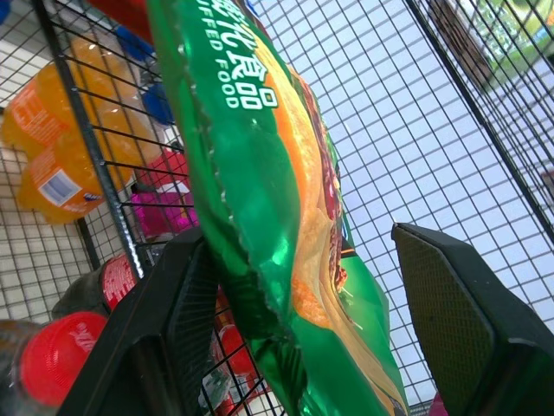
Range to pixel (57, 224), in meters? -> I'd say 0.316 meters.
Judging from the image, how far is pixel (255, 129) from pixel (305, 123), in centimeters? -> They're about 2.7 centimeters apart.
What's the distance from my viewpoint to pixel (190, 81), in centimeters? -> Looks like 6.6 centimeters.
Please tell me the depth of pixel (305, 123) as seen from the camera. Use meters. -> I'd say 0.094 meters.
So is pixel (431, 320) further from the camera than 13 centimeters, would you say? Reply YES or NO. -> NO
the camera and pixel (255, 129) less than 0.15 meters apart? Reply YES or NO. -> YES
